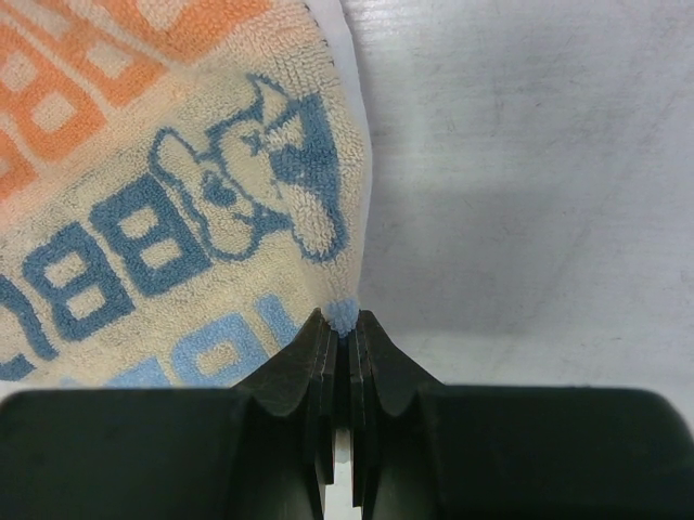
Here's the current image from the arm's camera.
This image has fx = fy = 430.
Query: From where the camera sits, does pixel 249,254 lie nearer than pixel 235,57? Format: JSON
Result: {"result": false}
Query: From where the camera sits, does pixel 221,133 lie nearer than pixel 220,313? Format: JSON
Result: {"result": true}
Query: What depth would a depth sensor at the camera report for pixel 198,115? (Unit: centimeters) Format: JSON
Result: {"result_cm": 13.5}
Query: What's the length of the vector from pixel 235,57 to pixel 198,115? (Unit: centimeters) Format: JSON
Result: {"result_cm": 2.3}
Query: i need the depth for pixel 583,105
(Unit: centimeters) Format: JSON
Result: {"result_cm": 12.5}
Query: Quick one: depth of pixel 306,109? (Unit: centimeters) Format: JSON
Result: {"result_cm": 12.4}
